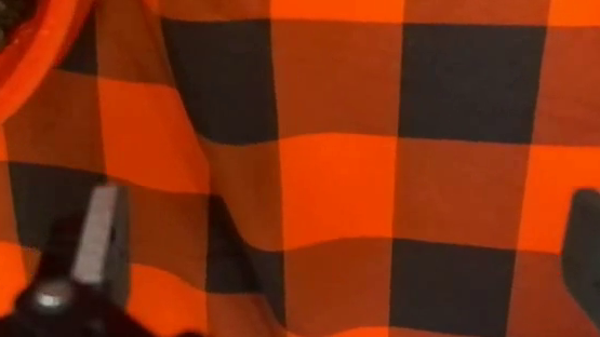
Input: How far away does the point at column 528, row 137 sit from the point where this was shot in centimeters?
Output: 26.1 centimetres
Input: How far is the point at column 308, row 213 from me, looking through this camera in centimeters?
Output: 27.6 centimetres
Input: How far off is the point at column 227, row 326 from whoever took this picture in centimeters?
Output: 31.5 centimetres
